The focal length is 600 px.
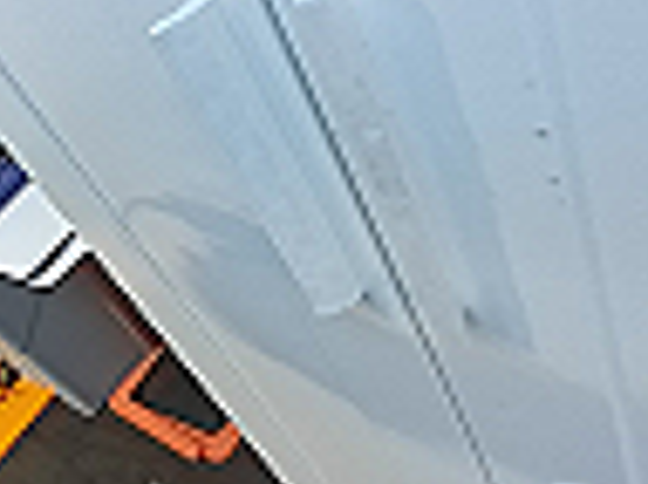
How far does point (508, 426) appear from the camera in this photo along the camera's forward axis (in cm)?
41.1

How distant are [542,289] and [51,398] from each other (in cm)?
175.8

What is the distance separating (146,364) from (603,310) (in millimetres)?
1544

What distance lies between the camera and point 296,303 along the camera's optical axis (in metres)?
0.44

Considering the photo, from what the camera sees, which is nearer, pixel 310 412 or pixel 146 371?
pixel 310 412

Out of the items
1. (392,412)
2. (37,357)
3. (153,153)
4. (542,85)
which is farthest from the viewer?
(37,357)

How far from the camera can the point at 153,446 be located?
1.46 meters

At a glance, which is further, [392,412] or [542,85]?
[392,412]

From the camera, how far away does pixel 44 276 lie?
1059 mm

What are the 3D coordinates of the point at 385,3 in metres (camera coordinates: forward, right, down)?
(0.227, 0.023, -0.090)

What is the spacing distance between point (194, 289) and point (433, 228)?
0.29 meters

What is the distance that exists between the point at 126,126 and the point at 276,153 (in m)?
0.14

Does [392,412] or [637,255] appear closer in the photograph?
[637,255]

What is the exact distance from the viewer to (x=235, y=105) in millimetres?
288

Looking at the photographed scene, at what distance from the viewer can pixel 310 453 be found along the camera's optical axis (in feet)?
2.34

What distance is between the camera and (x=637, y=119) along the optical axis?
212mm

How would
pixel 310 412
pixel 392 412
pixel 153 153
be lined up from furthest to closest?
1. pixel 310 412
2. pixel 392 412
3. pixel 153 153

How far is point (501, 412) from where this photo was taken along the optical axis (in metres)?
0.40

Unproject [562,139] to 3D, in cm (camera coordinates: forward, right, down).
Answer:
(23.3, 8.8, -3.8)

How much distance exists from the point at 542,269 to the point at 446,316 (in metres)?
0.08

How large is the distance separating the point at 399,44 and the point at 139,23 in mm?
151

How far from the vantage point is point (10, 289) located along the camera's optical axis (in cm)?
130.9

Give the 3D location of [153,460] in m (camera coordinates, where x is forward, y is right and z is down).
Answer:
(1.430, -0.419, 0.537)
